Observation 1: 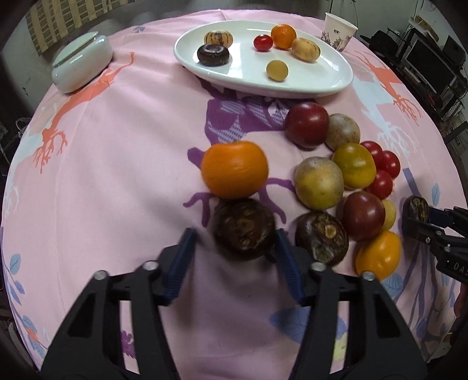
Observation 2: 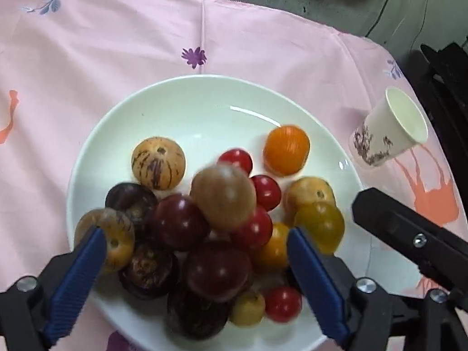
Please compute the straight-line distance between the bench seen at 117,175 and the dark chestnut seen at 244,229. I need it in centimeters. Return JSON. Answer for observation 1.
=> {"estimate_cm": 12.2}
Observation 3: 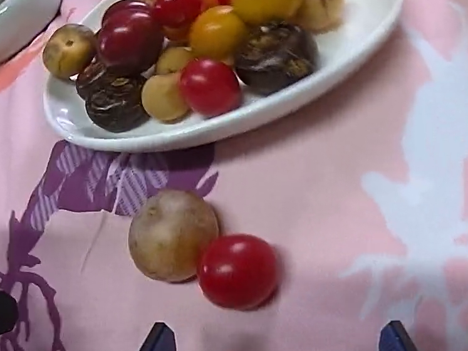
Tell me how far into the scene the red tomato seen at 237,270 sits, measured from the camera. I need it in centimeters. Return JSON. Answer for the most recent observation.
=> {"estimate_cm": 14.5}
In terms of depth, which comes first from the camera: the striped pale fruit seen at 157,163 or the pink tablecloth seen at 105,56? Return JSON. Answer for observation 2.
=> {"estimate": "striped pale fruit"}
